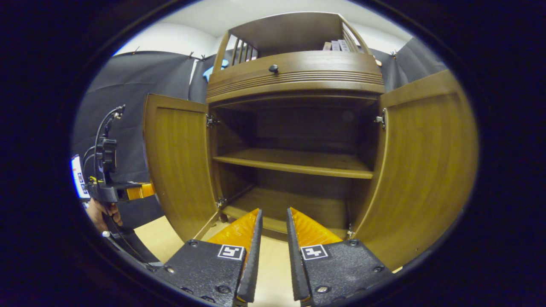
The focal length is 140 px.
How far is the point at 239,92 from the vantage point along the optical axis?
0.357m

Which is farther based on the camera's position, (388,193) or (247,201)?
(247,201)

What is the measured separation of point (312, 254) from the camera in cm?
6.1

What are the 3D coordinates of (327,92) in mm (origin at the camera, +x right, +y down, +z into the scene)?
(128, -173, 275)

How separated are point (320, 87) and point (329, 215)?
564 millimetres

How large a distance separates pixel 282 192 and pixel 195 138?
1.875 ft

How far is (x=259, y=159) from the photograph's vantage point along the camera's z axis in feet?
1.522

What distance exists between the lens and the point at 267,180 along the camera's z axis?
834mm

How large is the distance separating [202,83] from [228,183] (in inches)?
36.41

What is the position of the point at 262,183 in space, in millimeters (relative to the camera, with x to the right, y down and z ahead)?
(-75, 196, 851)

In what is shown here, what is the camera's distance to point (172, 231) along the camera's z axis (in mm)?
450

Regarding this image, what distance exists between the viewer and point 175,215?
0.317m

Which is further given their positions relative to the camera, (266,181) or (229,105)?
(266,181)

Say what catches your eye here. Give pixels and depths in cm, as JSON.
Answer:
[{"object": "bare shelf", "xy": [294, 162], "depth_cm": 43.0}, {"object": "wooden shoe cabinet", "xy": [294, 74], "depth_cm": 28.9}, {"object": "knob", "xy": [273, 68], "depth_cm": 28.8}]

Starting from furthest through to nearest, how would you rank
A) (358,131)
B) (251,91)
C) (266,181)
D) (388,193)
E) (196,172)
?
1. (266,181)
2. (358,131)
3. (196,172)
4. (251,91)
5. (388,193)

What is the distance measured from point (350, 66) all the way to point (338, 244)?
39.2 centimetres

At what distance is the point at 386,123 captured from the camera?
0.719 ft

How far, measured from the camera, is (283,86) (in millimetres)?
304
